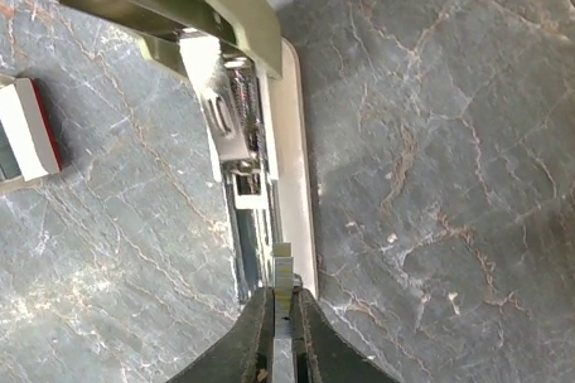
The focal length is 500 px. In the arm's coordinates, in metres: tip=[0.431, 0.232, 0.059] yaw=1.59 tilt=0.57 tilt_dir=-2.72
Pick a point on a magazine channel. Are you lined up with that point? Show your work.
Magazine channel: pixel (246, 208)
Spot straight below the gripper: (308, 249)
Gap right in the picture ≈ -0.017 m
Gap up in the picture ≈ 0.021 m
Picture right, in the arm's axes = (cos(yaw), sin(yaw)) = (cos(1.59), sin(1.59)) = (-0.019, 1.000)
Picture up, in the arm's axes = (-sin(yaw), cos(yaw)) = (-1.000, -0.019)
Move = gap right × picture right + gap up × picture up = -0.017 × (-0.019, 1.000) + 0.021 × (-1.000, -0.019) = (-0.021, -0.017) m
Goal = tip + move = (0.431, 0.232) + (-0.021, -0.017) = (0.410, 0.215) m
Distance to move = √((-0.021)² + (-0.017)²) = 0.027 m
Lined up (within 0.02 m)? 0.027 ≥ 0.02, so no
